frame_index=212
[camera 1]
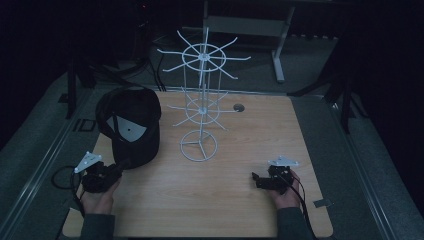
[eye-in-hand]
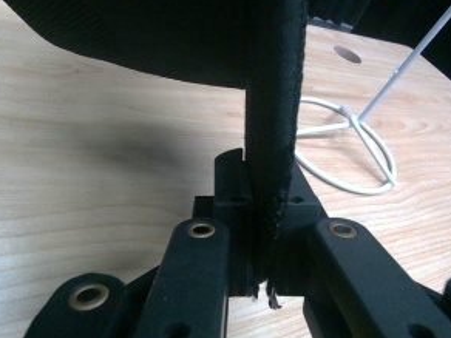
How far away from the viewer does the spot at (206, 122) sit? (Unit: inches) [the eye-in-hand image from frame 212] That's 12 inches.
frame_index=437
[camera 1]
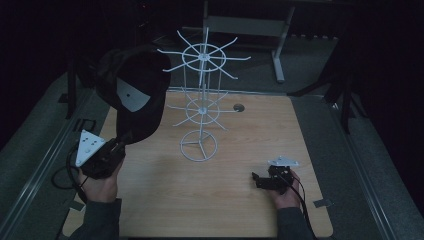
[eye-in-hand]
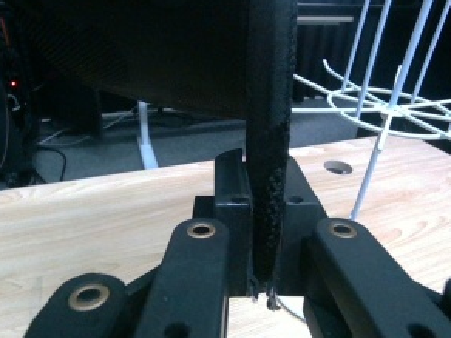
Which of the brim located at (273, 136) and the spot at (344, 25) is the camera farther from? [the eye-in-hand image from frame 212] The farther one is the spot at (344, 25).
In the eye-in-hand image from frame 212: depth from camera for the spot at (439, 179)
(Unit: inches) 15 inches.
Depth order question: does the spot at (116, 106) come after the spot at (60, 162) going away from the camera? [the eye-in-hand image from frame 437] yep
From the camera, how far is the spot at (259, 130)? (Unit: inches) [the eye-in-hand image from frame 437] It's 3 inches away.
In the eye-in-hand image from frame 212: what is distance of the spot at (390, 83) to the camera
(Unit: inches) About 12 inches from the camera.
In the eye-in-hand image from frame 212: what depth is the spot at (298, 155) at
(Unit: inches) The depth is 12 inches.
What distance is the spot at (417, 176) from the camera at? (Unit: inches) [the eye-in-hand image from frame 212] The depth is 14 inches.
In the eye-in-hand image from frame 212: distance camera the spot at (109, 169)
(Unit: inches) The depth is 9 inches.
